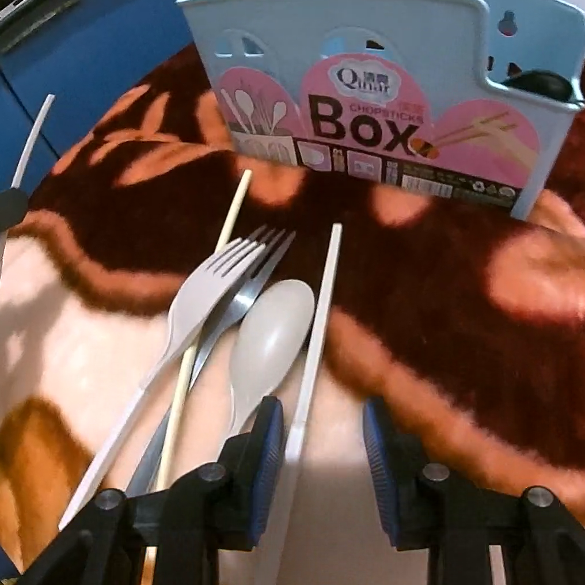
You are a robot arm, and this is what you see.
Operator: The white spoon at (x=276, y=326) is how far from the camera (centimetres)? Return JSON.
Robot: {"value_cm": 13.5}
Operator: Out of the metal fork at (x=231, y=310) and the light blue plastic utensil holder at (x=439, y=25), which is closer in? Return JSON.
Robot: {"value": "light blue plastic utensil holder"}
Operator: Estimate the physical length of the white spoon at (x=276, y=326) from the picture. Use centimetres. Return JSON.
Robot: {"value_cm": 6.0}
